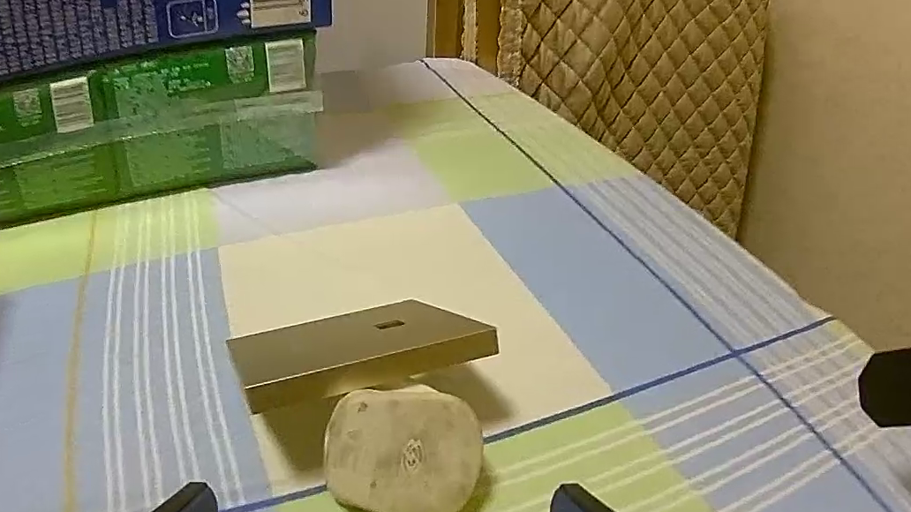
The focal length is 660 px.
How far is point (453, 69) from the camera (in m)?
0.599
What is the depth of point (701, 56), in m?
0.651
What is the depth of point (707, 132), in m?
0.707
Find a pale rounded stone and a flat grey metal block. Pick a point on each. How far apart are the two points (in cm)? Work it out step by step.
Pale rounded stone: pixel (403, 459), depth: about 20.6 cm
Flat grey metal block: pixel (364, 353), depth: about 22.8 cm
Offset in the image plane: about 3.5 cm
Depth offset = 22.8 - 20.6 = 2.2 cm
Total distance = sqrt(offset in the image plane^2 + depth offset^2) = sqrt(3.5^2 + 2.2^2) = 4.1 cm
